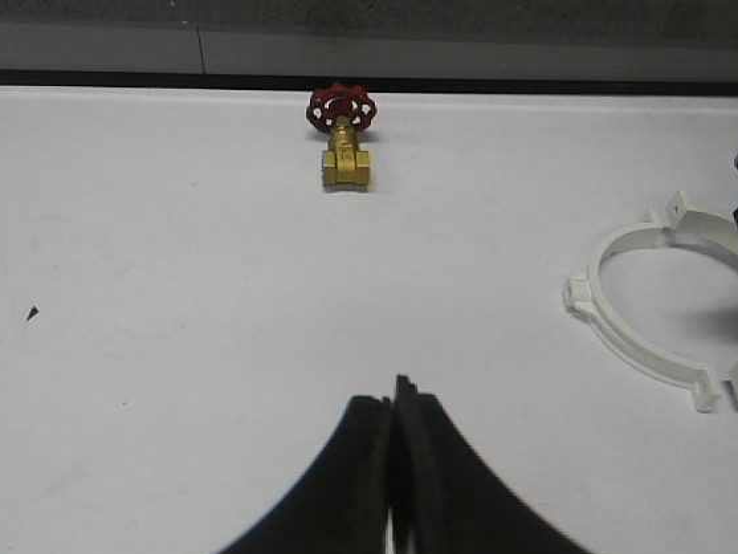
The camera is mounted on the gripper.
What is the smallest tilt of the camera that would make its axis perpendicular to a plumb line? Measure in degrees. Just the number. 49
